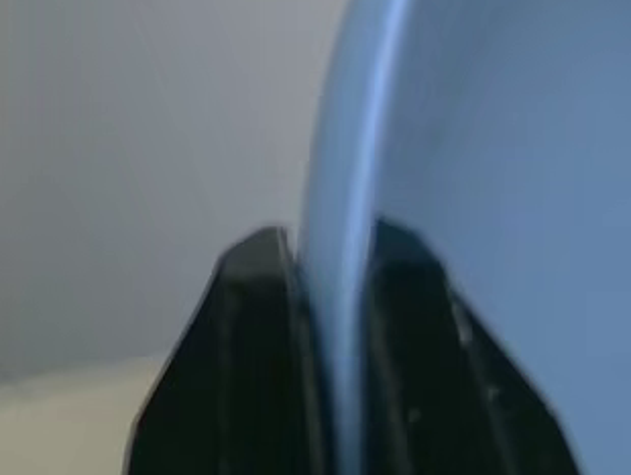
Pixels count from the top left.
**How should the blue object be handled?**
Grip it gently by its rim and keep it steady.

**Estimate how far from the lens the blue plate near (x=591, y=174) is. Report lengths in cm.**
14.9 centimeters

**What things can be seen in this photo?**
A large, smooth blue object with a curved rim, two dark gripper fingers, a grey background and a pale surface at the lower left.

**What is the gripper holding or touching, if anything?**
It seems to have the rim of a blue, plate-like object between its fingers.

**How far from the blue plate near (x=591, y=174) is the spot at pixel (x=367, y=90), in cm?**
8.7 centimeters

